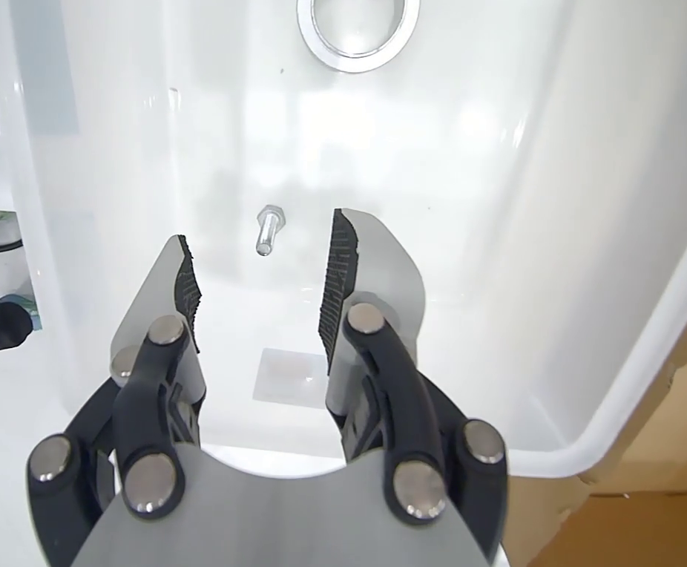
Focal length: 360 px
(1) How far from point <541, 136> is the small silver bolt at <265, 228> in cm? Leave out the unit.
Solution: 14.5
(2) How far from point <439, 115> is point <423, 179> in cm? Leave out the unit.
Solution: 3.2
(3) How far from point <490, 352> is point <405, 116> in cm? Leave out the unit.
Solution: 16.0
(4) How far from point <145, 30> is point <40, 415> in cm? Leave out the unit.
Solution: 165.2
(5) Is the camera closer to point <490, 352> than to the small silver bolt at <265, 228>? Answer yes or no.
Solution: No
(6) quick check: point <541, 136> or point <40, 415> closer to cam?
Solution: point <541, 136>
(7) Camera-to-point <145, 30> range in cm? Leave out the unit.
Solution: 13.8
(8) Point <439, 115> — depth in cm? Leave out the unit.
Solution: 17.0
